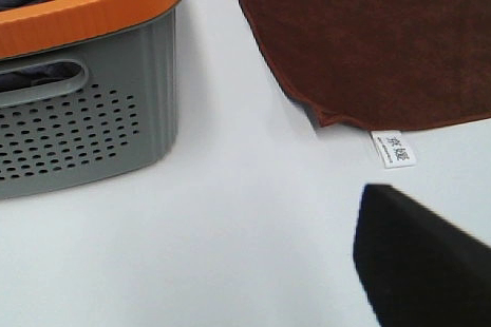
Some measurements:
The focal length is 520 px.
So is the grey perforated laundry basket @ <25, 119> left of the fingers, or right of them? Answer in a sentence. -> Pretty sure it's left.
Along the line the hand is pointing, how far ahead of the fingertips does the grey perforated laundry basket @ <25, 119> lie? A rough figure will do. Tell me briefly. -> Approx. 20cm.
